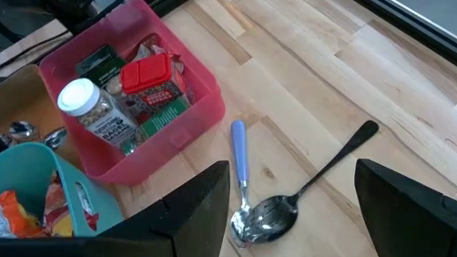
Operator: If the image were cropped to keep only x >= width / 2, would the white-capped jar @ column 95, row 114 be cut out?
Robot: yes
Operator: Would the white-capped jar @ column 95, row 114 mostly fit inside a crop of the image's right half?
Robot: no
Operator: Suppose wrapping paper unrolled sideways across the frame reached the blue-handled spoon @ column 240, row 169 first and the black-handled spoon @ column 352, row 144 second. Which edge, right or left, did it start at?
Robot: left
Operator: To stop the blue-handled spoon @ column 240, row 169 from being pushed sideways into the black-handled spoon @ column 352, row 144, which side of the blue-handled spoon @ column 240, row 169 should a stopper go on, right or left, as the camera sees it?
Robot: right
